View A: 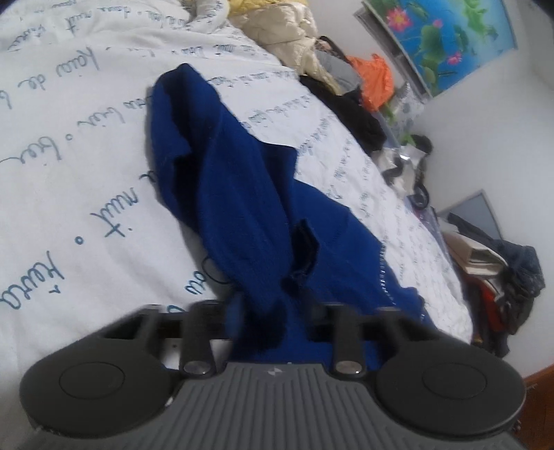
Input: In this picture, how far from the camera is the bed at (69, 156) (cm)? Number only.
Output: 11.6
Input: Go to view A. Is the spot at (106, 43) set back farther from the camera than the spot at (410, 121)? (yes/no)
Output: No.
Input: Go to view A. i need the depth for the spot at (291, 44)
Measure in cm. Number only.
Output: 46.4
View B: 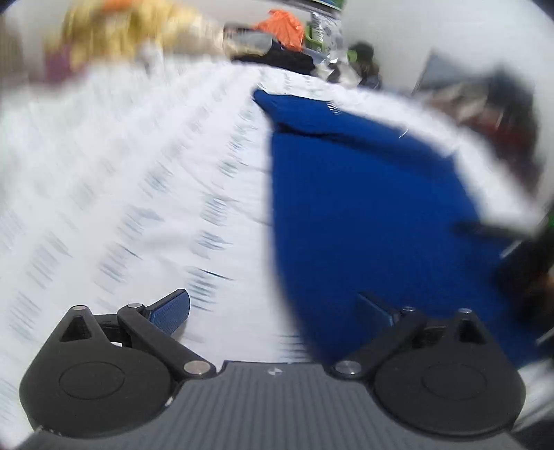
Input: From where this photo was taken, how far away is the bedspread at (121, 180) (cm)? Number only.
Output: 22.0
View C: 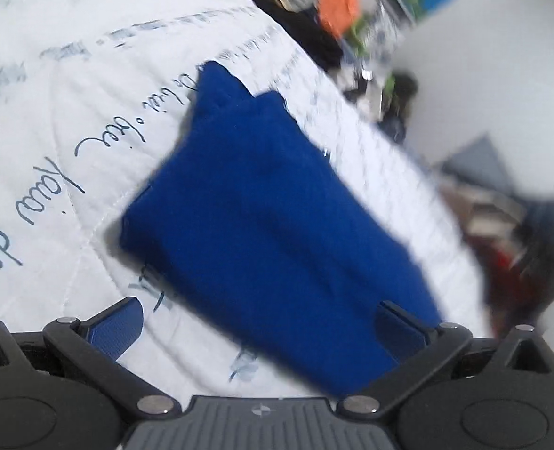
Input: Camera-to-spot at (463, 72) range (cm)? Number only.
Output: 250.3
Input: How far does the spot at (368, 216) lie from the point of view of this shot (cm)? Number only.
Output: 42.8
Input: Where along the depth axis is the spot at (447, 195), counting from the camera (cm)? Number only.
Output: 181.6
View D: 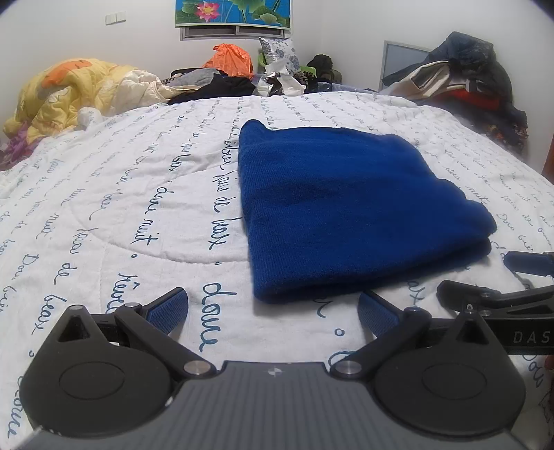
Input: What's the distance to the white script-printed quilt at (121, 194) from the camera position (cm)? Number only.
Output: 25.0
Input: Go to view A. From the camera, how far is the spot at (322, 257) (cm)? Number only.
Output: 21.7
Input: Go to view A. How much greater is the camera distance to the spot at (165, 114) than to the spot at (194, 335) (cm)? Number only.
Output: 9.3
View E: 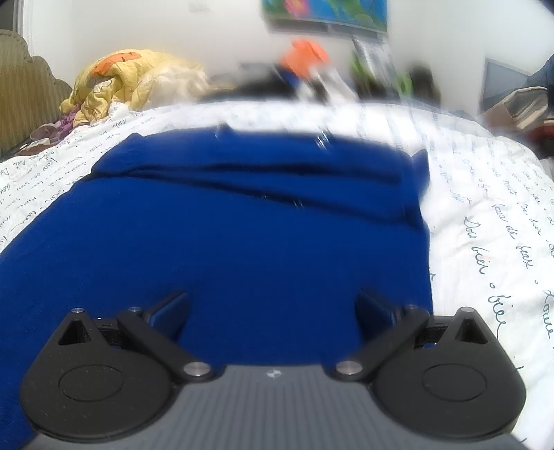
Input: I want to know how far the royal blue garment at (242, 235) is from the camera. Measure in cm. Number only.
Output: 19.9
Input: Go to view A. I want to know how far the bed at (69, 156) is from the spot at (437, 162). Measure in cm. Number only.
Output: 300.3
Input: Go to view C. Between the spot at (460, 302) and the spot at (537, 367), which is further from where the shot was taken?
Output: spot at (460, 302)
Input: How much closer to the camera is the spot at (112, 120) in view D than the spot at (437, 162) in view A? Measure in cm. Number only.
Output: 180.3
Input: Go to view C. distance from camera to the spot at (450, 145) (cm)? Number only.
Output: 247.7
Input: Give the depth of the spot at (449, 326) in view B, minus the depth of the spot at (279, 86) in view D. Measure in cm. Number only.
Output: -77.3
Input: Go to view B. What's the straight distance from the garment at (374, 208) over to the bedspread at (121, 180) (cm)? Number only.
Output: 26.7
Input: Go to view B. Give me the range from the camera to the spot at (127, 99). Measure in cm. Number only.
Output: 34.7
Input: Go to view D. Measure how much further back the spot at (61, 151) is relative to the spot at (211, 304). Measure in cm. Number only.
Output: 23.6
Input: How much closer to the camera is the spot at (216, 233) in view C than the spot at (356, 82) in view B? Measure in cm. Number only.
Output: 65.7
